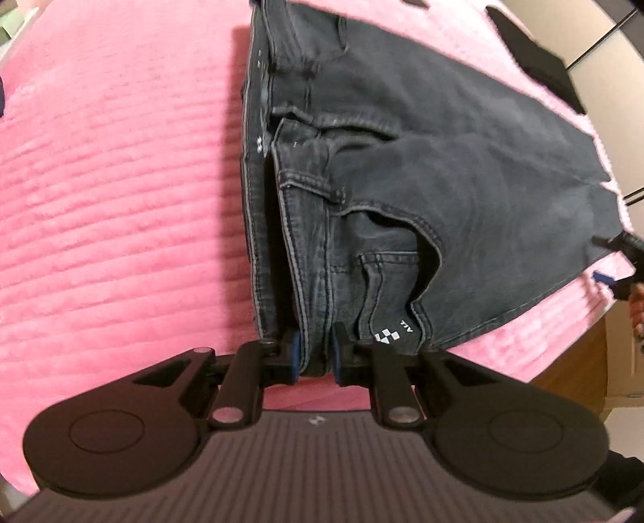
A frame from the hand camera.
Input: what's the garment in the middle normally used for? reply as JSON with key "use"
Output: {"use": "worn on the lower body"}
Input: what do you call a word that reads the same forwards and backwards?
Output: It's called a palindrome.
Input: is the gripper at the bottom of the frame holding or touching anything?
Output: Its fingers appear to be at the waistband of the dark denim garment.
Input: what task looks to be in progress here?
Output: handling or folding clothing
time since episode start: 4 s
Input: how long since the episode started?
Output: 4 seconds
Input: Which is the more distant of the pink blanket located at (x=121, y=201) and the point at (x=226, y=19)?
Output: point at (x=226, y=19)
